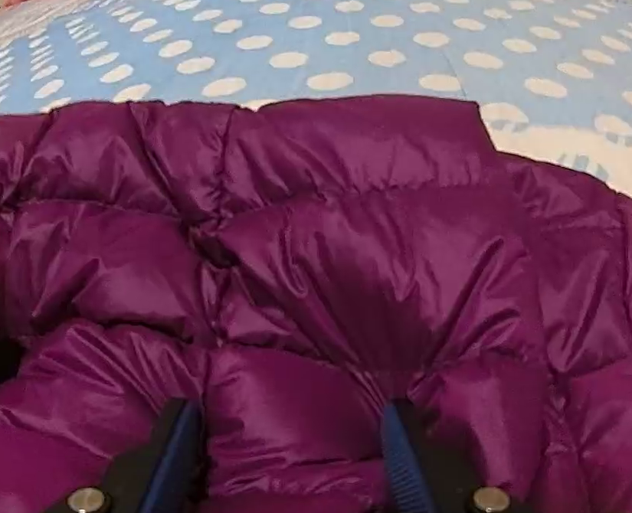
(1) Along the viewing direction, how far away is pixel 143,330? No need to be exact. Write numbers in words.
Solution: Thirteen centimetres.
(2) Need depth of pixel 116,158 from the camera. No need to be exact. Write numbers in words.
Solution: Fifteen centimetres.
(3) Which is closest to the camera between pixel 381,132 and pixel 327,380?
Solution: Pixel 327,380.
